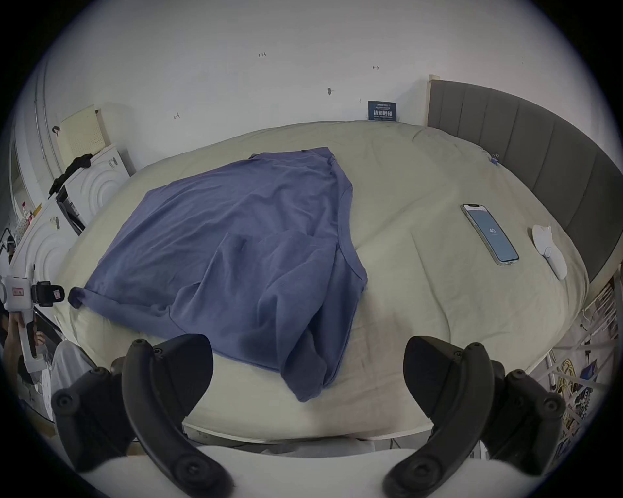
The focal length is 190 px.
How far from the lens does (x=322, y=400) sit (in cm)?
13.1

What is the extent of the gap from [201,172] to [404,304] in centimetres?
63.9

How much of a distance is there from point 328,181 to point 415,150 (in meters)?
0.346

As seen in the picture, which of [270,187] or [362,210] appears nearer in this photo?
[362,210]

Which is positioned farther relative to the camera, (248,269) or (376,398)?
(248,269)

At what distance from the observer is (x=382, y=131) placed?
2.025 feet

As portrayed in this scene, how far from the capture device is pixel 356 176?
36.4cm

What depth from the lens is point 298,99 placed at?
2.688 feet

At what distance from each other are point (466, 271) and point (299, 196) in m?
0.289

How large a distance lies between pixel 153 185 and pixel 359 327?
2.821 ft

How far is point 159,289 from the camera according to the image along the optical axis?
0.213 m

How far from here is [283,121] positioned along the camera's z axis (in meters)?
0.908

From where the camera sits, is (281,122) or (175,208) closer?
(175,208)

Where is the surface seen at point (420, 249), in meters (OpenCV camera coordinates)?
(0.149, 0.001, 0.226)

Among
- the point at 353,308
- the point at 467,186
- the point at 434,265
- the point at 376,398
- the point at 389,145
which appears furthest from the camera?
the point at 389,145

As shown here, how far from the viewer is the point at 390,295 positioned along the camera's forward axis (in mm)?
191

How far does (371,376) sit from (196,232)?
12.72 inches

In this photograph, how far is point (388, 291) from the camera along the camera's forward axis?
0.638 feet

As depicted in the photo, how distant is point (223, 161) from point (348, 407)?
2.257ft

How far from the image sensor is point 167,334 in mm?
182

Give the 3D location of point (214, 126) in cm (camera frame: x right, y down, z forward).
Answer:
(-60.1, -76.2, 89.2)

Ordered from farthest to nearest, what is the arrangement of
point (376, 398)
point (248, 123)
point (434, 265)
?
1. point (248, 123)
2. point (434, 265)
3. point (376, 398)

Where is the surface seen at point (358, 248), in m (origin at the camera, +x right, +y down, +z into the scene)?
(0.061, 0.000, 0.238)
